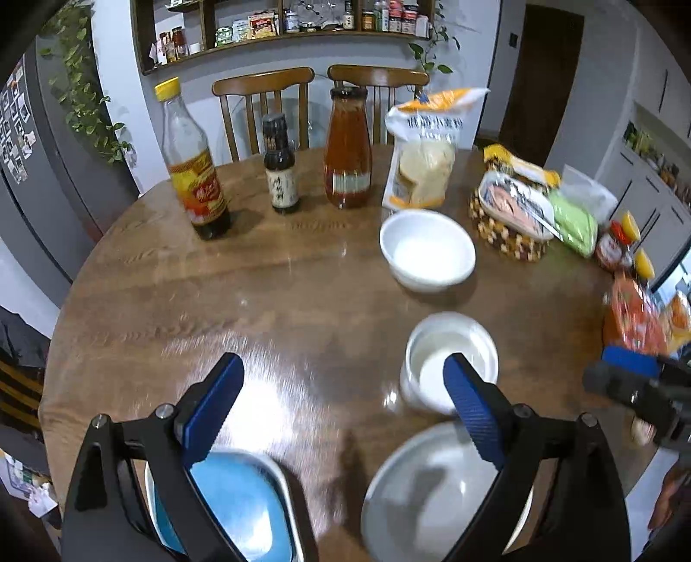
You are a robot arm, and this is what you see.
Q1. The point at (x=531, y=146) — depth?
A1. 221 centimeters

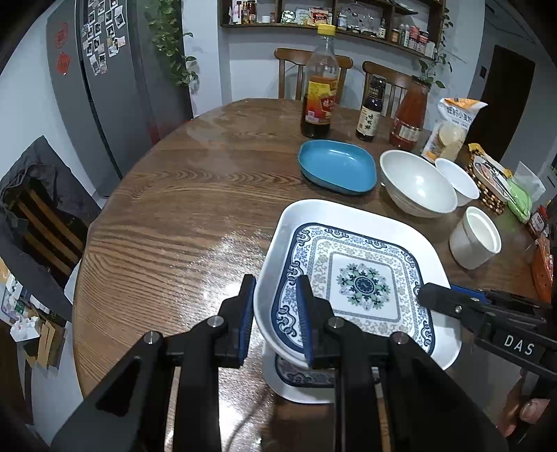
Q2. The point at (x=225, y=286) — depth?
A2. 21 centimeters

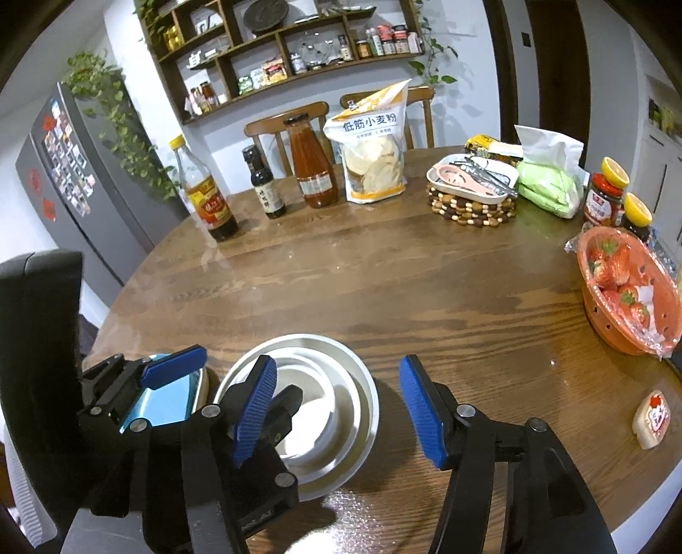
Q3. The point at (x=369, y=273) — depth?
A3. 34 centimeters

